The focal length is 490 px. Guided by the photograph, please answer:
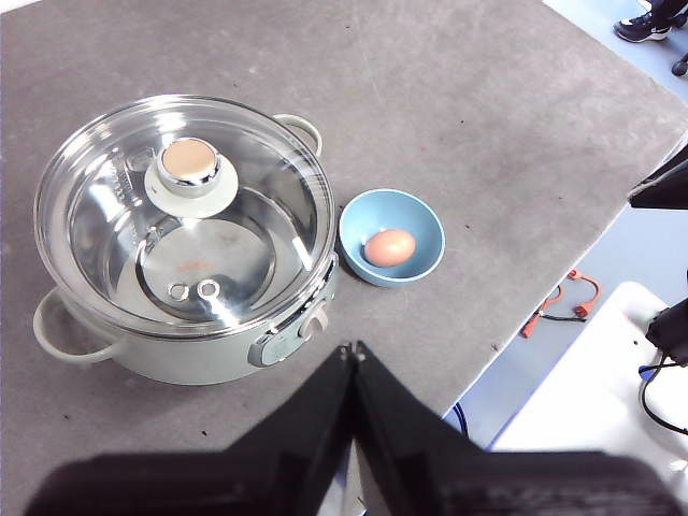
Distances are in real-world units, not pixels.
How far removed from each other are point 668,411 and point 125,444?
0.566 m

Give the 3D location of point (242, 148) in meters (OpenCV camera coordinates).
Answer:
(-0.107, -0.107, 0.478)

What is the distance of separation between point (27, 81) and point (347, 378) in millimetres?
707

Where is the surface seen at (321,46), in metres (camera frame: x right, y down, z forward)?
(-0.046, -0.322, 0.745)

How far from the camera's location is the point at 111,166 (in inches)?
16.87

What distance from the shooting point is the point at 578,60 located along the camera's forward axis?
32.65 inches

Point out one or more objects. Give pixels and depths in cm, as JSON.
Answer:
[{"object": "lid", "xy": [185, 210], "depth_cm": 38.5}]

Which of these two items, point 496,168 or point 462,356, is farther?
point 496,168

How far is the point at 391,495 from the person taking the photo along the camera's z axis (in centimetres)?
7.7

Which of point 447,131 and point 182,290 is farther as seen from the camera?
point 447,131

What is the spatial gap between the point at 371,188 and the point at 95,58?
0.412 m

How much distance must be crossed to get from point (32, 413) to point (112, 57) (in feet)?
1.541

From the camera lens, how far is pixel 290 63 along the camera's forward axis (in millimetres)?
717

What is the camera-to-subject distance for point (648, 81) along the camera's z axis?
833mm

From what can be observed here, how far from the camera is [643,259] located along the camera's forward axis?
1680mm

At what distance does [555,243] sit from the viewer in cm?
63.6

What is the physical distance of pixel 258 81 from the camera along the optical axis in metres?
0.690

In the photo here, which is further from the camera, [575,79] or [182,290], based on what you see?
[575,79]
